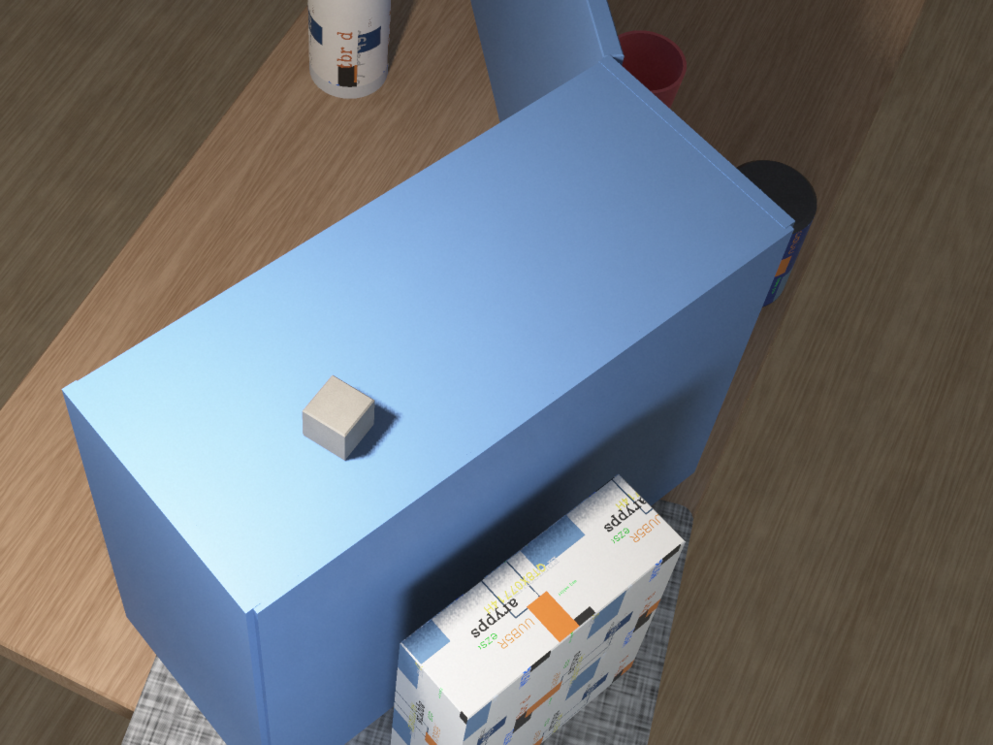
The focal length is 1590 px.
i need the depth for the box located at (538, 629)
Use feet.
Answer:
3.0
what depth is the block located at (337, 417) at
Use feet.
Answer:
2.7
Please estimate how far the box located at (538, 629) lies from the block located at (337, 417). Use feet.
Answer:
0.6
